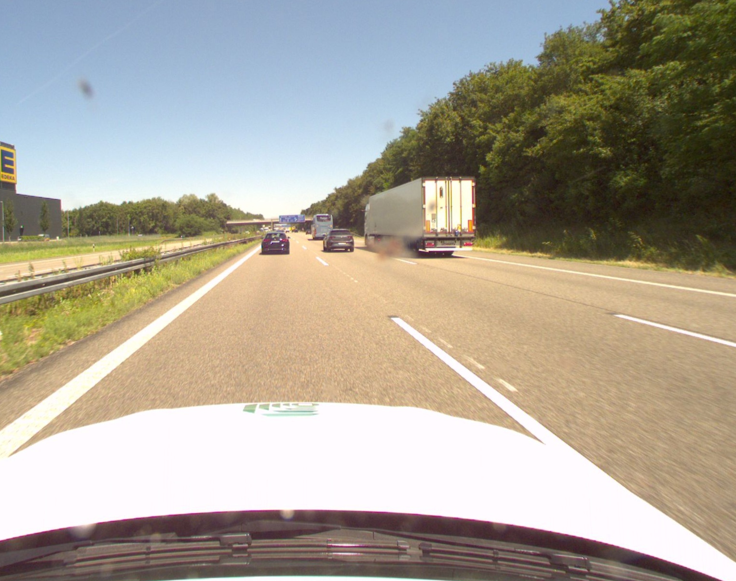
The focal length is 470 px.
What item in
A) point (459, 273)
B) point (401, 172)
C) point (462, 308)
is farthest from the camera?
point (401, 172)

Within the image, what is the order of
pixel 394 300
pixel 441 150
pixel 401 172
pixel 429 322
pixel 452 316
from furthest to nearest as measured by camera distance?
pixel 401 172 > pixel 441 150 > pixel 394 300 > pixel 452 316 > pixel 429 322

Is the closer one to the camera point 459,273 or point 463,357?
point 463,357

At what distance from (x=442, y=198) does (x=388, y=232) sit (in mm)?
8280

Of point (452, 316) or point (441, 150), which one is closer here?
point (452, 316)

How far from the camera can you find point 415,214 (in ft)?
81.4

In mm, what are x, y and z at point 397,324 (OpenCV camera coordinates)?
(442, 517, 7706)

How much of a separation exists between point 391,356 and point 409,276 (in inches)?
377

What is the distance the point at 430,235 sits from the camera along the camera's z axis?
74.8 feet

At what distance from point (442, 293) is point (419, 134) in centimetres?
5322

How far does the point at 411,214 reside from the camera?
2546 centimetres

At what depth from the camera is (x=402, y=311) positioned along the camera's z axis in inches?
350

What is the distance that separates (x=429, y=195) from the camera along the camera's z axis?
22.5 meters

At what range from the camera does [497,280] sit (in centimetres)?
1406

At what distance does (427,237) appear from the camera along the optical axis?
23.3m

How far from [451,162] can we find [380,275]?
36363mm

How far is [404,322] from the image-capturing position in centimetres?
792

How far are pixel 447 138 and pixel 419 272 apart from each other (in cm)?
3394

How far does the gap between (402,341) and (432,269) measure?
11.6m

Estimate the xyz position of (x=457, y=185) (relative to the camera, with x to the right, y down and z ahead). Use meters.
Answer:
(4.17, -4.85, 22.73)

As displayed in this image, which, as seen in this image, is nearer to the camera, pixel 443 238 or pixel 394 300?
pixel 394 300

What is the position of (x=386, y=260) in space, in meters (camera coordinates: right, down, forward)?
(0.86, -1.38, 22.52)

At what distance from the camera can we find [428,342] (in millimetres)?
6656
